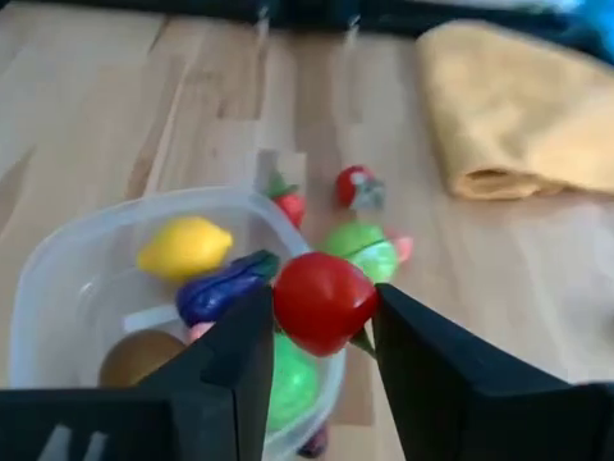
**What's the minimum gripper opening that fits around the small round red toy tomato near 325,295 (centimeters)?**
about 2.4 cm

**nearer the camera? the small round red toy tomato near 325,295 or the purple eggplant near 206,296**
the small round red toy tomato

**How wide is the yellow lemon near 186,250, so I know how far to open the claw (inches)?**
about 1.7 in

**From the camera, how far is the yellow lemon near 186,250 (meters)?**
about 0.259 m

